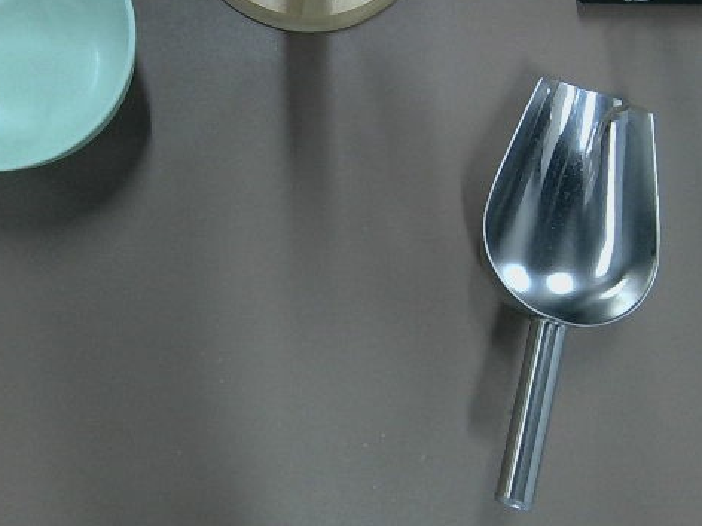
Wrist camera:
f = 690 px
Question: What's the depth of the point at [170, 387] in this frame? Reply in plain English.
Answer: 15.0 inches or so.

Question: What distance is the point at [60, 461] from the camera at? Reply in plain English.
Answer: 14.7 inches.

Question: Please tell me the depth of the metal scoop at [573, 242] as seen from the camera. Reply in plain English.
Answer: The metal scoop at [573, 242] sits about 15.0 inches away.

Question: Distance of the point at [667, 225] from the lens? Reply in plain English.
Answer: It's 16.1 inches away.

Question: How much distance separates the camera from the point at [98, 437]? Reply in plain English.
Answer: The point at [98, 437] sits about 14.8 inches away.

Question: what is distance of the point at [128, 412] to the camera
Reply in plain English.
Answer: Looks like 14.9 inches.

